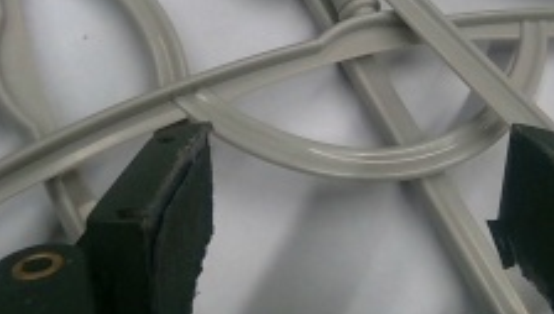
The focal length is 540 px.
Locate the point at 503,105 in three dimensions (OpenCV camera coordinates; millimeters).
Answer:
(66, -15, 152)

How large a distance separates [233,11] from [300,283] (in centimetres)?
9.2

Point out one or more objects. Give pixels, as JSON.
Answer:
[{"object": "curved hanger bar", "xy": [382, 38]}]

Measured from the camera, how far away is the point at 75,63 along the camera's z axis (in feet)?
0.545

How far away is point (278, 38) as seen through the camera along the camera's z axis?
17.7cm

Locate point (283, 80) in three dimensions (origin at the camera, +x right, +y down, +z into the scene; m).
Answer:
(0.002, -0.025, 0.171)

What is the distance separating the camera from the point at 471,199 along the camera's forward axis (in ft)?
0.526

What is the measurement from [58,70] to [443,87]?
12.2cm

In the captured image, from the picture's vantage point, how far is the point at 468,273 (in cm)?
14.2

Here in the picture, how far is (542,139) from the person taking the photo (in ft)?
0.295

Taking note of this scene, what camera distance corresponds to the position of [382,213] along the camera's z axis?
0.156m

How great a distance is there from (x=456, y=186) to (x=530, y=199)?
0.071 metres

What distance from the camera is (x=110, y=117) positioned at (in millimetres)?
144

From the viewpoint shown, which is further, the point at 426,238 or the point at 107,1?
the point at 107,1

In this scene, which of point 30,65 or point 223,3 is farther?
point 223,3

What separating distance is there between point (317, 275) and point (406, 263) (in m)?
0.026

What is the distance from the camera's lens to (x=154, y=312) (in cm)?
7.2

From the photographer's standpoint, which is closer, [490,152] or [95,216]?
[95,216]
